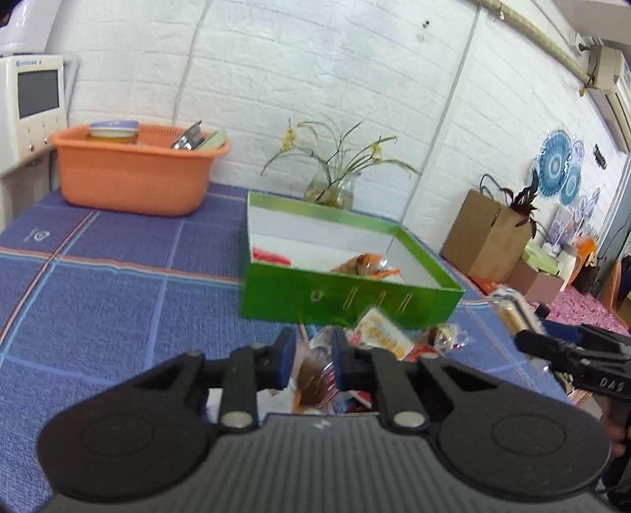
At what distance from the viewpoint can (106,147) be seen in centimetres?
30.0

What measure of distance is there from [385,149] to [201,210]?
19.37 inches

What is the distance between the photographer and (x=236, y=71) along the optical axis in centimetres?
52.6

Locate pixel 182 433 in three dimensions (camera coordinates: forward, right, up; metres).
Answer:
(0.049, -0.030, -0.036)

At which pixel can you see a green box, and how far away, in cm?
(346,298), 31.3 cm

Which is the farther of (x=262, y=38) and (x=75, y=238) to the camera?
(x=262, y=38)

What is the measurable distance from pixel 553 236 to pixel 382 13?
4.236 feet

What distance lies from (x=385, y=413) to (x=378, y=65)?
29.67 inches

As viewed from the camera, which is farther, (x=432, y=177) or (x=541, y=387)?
(x=432, y=177)

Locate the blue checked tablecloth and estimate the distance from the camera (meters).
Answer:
(99,284), 0.250 meters

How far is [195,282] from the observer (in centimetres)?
31.6

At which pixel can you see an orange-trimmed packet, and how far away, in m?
[366, 265], 0.413 m

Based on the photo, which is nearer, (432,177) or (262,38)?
(262,38)

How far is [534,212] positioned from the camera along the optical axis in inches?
40.54

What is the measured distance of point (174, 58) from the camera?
46.2cm

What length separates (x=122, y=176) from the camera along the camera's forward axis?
0.347 meters

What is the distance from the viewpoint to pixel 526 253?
0.881 metres

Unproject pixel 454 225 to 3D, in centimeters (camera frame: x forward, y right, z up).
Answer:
(92.0, 43.6, 12.6)

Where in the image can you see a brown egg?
(312,381)

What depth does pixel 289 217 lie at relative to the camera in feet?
1.542

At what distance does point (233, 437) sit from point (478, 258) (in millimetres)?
916

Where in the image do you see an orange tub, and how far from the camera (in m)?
(133, 173), 0.349 m
